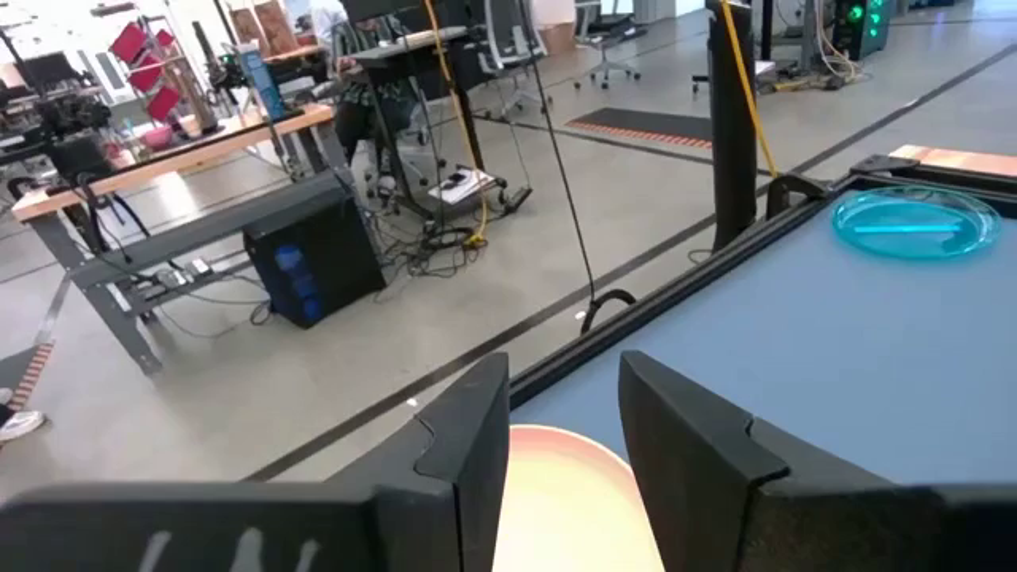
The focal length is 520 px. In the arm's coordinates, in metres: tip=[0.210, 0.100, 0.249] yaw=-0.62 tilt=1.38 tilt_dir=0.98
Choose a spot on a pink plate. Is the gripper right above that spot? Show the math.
Pink plate: pixel (566, 509)
Where the gripper would land: below the picture
Offset right in the picture ≈ -0.011 m
Offset up in the picture ≈ 0.132 m
Picture right, in the arm's axes = (cos(yaw), sin(yaw)) = (cos(-0.62), sin(-0.62)) = (0.814, -0.581)
Picture up, in the arm's axes = (-sin(yaw), cos(yaw)) = (0.581, 0.814)
Move = offset right * picture right + offset up * picture up = -0.011 * (0.814, -0.581) + 0.132 * (0.581, 0.814) = (0.068, 0.114) m
Target = tip + move = (0.210, 0.100) + (0.068, 0.114) = (0.278, 0.214) m
Distance to move = sqrt(0.068^2 + 0.114^2) = 0.133 m
Lined up (within 0.02 m)? 0.133 >= 0.02, so no
